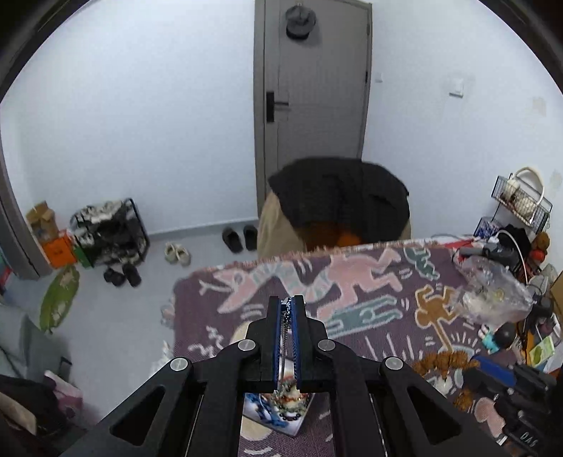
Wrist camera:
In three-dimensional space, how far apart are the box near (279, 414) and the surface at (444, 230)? about 47.3 inches
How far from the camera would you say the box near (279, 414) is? about 9.6 inches
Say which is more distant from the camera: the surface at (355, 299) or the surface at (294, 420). the surface at (355, 299)
